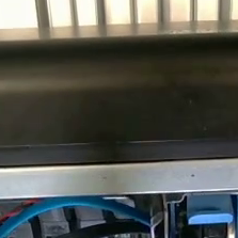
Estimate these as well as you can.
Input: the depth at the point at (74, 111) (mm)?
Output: 131 millimetres
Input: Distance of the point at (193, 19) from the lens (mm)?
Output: 287 millimetres
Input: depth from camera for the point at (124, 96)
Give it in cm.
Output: 12.9 centimetres
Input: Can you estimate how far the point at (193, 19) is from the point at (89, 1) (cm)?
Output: 7.1 centimetres
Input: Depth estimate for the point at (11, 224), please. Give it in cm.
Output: 19.1 centimetres
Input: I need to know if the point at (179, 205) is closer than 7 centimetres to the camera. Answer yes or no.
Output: No
